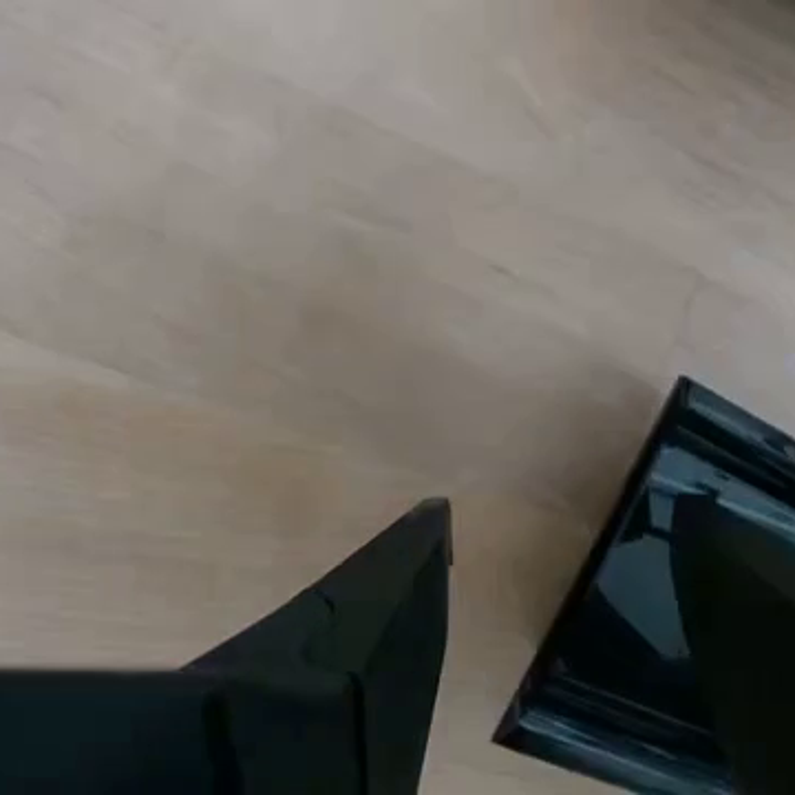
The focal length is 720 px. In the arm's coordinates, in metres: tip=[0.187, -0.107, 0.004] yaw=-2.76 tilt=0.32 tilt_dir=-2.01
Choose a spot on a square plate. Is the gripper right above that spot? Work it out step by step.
Square plate: pixel (641, 592)
Spot straight below the gripper: (522, 493)
Gap right in the picture: about 0.022 m
Gap up in the picture: about -0.018 m
Picture right, in the arm's axes = (cos(yaw), sin(yaw)) = (cos(-2.76), sin(-2.76)) = (-0.928, -0.372)
Picture up, in the arm's axes = (-sin(yaw), cos(yaw)) = (0.372, -0.928)
Move = gap right * picture right + gap up * picture up = 0.022 * (-0.928, -0.372) + (-0.018) * (0.372, -0.928) = (-0.027, 0.009) m
New position = tip + move = (0.187, -0.107) + (-0.027, 0.009) = (0.160, -0.098) m
Length of the move = sqrt((-0.027)^2 + 0.009^2) = 0.028 m
Lined up (within 0.02 m)? 0.028 >= 0.02, so no
